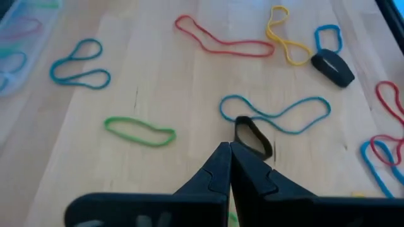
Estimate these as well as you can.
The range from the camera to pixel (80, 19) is 294 mm.
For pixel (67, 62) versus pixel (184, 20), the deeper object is pixel (184, 20).
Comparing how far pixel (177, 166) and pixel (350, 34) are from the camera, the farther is pixel (350, 34).
